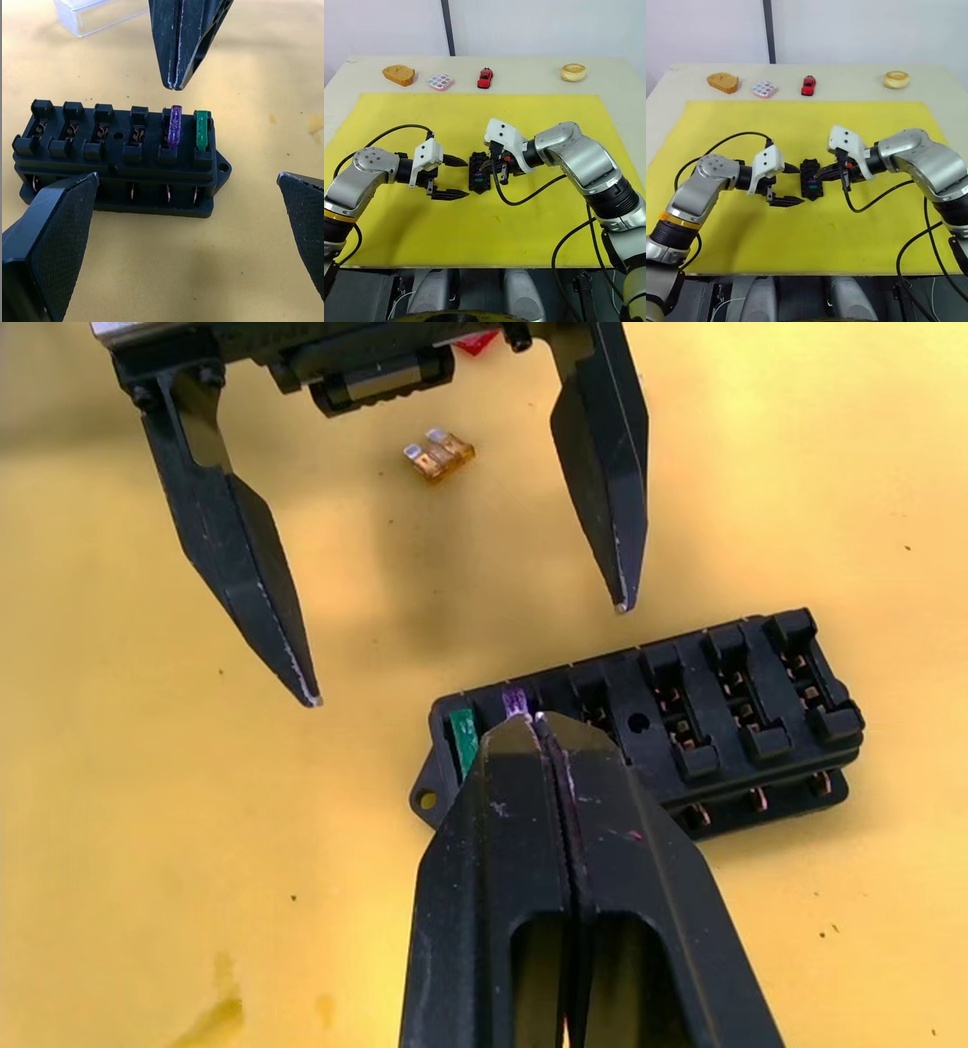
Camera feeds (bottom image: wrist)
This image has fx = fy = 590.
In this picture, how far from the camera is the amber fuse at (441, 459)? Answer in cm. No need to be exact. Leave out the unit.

18

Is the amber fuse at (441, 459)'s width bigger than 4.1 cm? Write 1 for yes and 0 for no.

0

